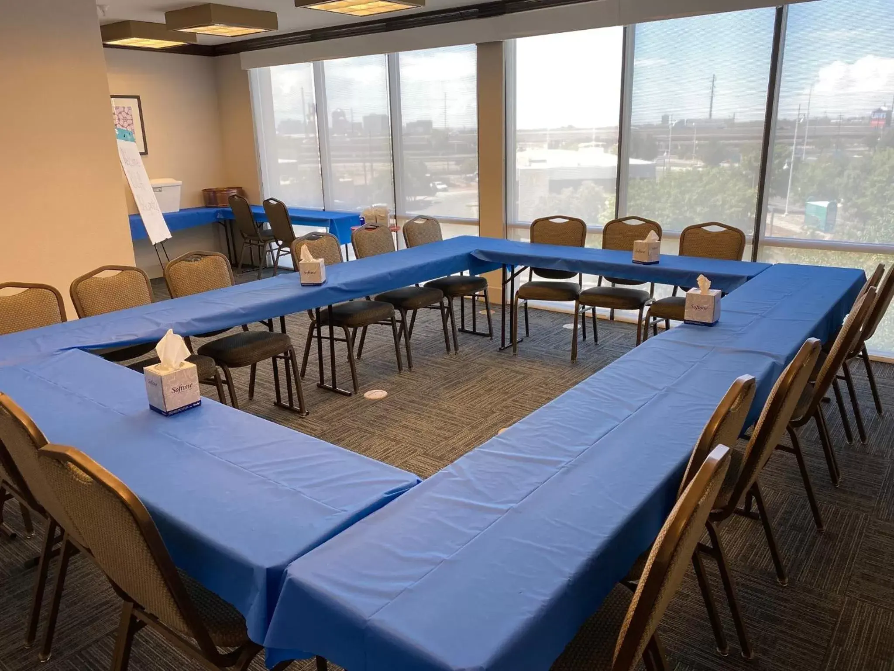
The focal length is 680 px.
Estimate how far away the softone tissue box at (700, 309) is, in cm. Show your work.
Edge pixels: (684, 307), (720, 307)
Actual span ≈ 16.0 cm
Span in the image = 720 − 684 = 36 px
Depth = focal length × actual span ÷ span in the image = 680 × 16.0 ÷ 36 = 302.2 cm
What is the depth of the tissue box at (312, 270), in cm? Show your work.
Edge pixels: (298, 272), (325, 272)
Actual span ≈ 15.6 cm
Span in the image = 325 − 298 = 27 px
Depth = focal length × actual span ÷ span in the image = 680 × 15.6 ÷ 27 = 392.9 cm
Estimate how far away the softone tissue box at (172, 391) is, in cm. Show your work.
Edge pixels: (145, 388), (199, 388)
Actual span ≈ 17.5 cm
Span in the image = 199 − 145 = 54 px
Depth = focal length × actual span ÷ span in the image = 680 × 17.5 ÷ 54 = 220.4 cm
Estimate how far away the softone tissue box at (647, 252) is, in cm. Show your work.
Edge pixels: (632, 252), (659, 252)
Actual span ≈ 17.5 cm
Span in the image = 659 − 632 = 27 px
Depth = focal length × actual span ÷ span in the image = 680 × 17.5 ÷ 27 = 440.7 cm
